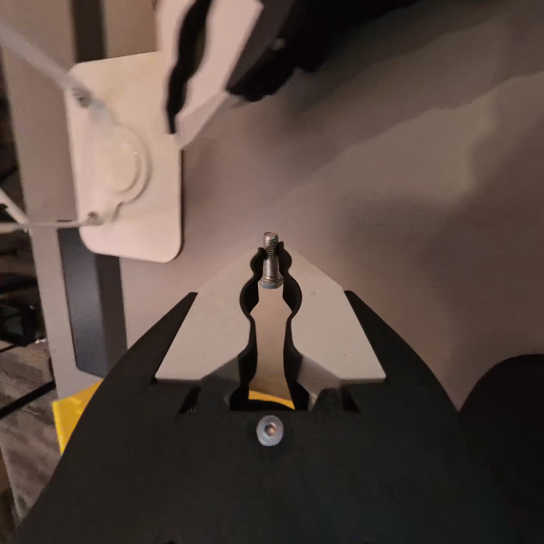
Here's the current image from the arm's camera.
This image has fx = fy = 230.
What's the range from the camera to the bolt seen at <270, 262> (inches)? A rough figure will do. 6 inches
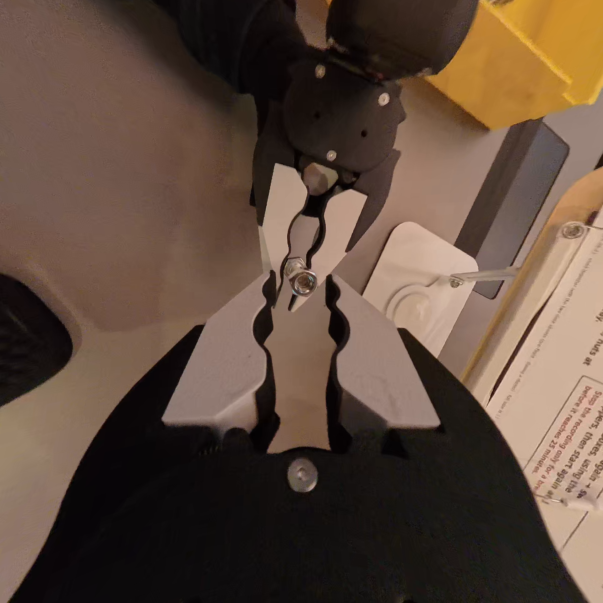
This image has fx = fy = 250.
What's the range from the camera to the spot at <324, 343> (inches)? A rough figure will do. 14 inches
